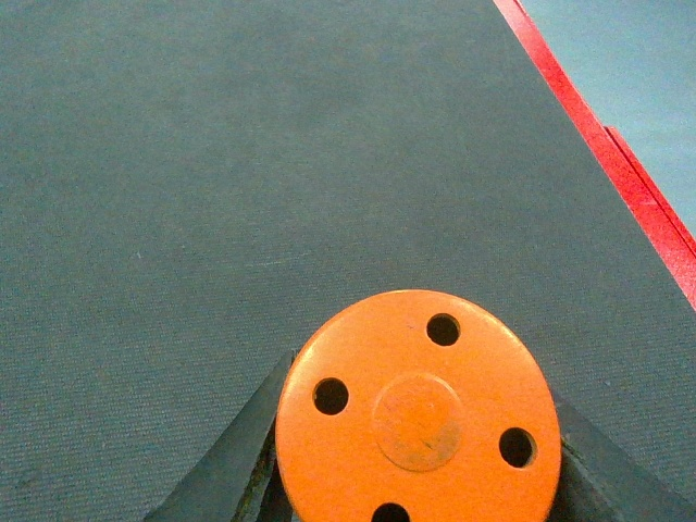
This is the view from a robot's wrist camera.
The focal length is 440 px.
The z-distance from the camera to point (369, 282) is 279 mm.
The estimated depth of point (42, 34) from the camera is 447 mm.
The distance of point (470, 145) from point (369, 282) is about 168 mm.
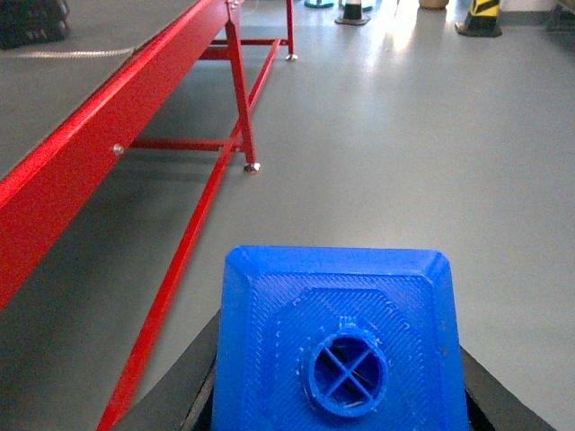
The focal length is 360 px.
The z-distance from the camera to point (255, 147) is 1889 mm.
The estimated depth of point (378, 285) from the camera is 66 mm.
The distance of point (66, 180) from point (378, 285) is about 592 mm.
